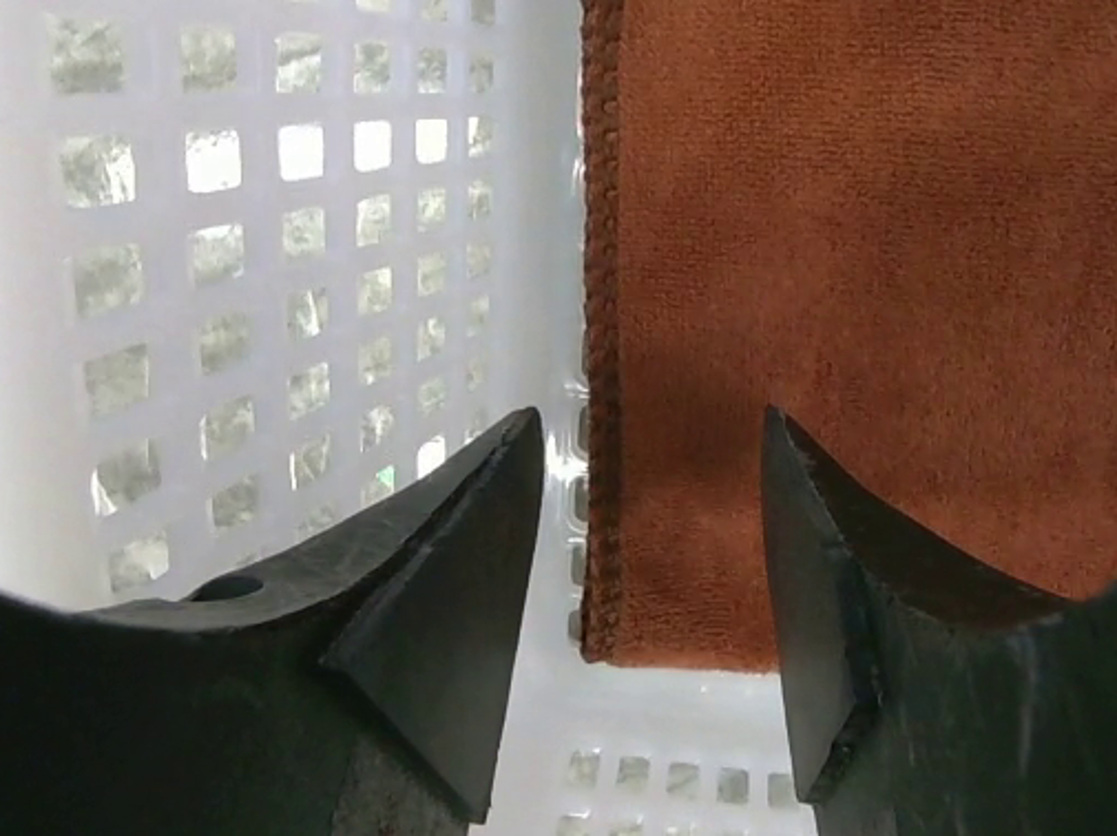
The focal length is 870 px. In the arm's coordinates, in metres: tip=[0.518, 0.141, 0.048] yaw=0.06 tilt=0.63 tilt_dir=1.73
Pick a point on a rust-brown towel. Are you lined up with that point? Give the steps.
Rust-brown towel: pixel (978, 98)
Where the gripper would land, going straight down: (647, 435)
Offset right in the picture ≈ 0.049 m
Offset up in the picture ≈ 0.055 m
Picture right, in the arm's axes = (cos(yaw), sin(yaw)) = (cos(0.06), sin(0.06)) = (0.998, 0.060)
Picture up, in the arm's axes = (-sin(yaw), cos(yaw)) = (-0.060, 0.998)
Move = offset right × picture right + offset up × picture up = 0.049 × (0.998, 0.060) + 0.055 × (-0.060, 0.998) = (0.046, 0.058) m
Target = tip + move = (0.518, 0.141) + (0.046, 0.058) = (0.564, 0.199) m
Length of the move = √(0.046² + 0.058²) = 0.074 m
Lined up (within 0.02 m)? 0.074 ≥ 0.02, so no
